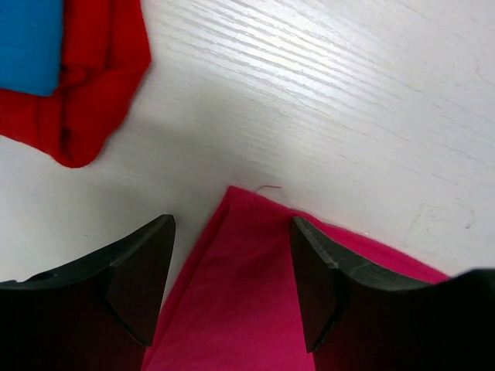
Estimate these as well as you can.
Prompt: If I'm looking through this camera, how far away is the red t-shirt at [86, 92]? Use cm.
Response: 12.1 cm

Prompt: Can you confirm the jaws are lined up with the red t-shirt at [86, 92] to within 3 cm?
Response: no

